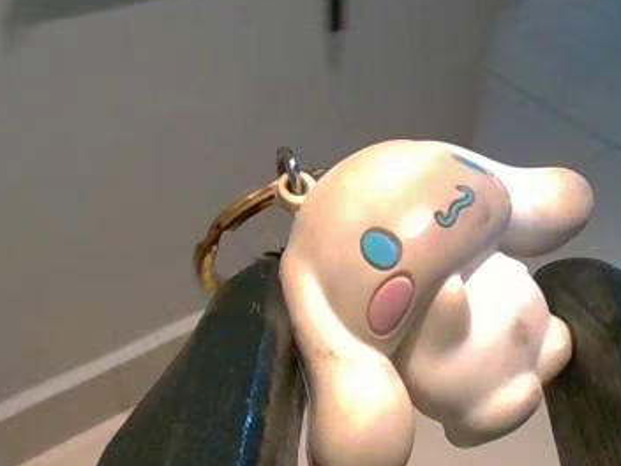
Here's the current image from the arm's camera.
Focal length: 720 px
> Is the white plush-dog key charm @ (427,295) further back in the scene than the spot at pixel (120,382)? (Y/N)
N
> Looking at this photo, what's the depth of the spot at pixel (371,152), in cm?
9 cm
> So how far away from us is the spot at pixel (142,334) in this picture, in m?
0.91 m
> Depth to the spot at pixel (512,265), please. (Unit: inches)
3 in
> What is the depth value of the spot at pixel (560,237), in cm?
10 cm
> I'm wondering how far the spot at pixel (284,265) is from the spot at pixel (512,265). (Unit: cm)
3 cm
